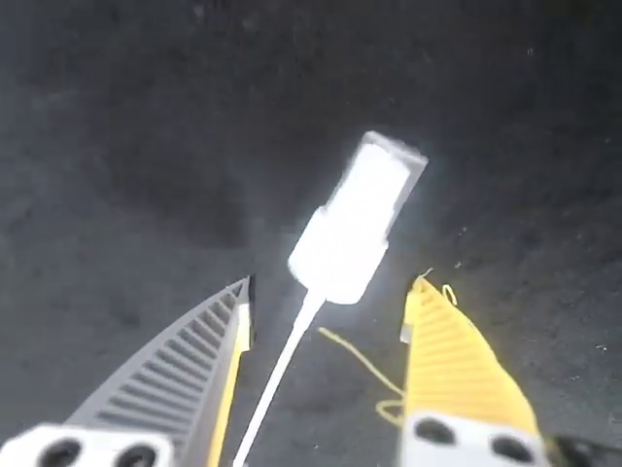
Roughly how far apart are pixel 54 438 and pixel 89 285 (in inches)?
3.05

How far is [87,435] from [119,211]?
0.073 metres

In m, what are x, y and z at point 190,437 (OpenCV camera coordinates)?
(-0.019, 0.037, 0.078)

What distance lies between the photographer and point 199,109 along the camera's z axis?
121 mm

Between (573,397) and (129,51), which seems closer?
(129,51)

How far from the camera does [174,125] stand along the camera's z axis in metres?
0.122

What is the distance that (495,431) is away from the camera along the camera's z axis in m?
0.076

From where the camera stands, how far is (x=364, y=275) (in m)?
0.124

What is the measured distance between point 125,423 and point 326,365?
95mm

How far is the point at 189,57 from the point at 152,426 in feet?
0.287

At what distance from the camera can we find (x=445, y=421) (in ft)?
0.260

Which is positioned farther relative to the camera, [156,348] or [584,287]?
[584,287]

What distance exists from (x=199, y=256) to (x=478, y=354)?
3.33 inches

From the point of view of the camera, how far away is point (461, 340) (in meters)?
0.105

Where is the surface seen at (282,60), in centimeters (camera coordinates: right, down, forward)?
(-0.4, -4.4, 11.7)

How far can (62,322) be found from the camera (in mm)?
147

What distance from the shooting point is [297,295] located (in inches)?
5.86

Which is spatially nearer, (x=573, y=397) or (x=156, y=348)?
(x=156, y=348)

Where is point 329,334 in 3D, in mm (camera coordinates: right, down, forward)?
(12, 37, 157)

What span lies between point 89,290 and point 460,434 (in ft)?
0.383

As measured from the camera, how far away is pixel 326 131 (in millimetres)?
125
